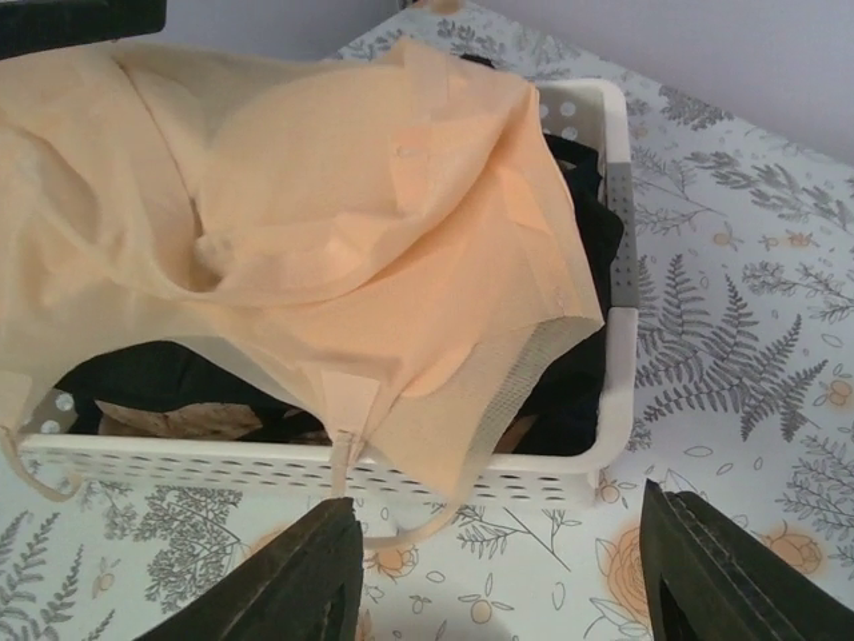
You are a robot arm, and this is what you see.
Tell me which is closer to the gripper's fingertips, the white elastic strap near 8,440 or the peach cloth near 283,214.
peach cloth

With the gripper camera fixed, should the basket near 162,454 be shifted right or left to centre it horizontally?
right

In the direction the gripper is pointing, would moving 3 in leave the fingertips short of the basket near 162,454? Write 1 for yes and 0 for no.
1

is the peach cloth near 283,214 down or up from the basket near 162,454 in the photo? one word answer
up

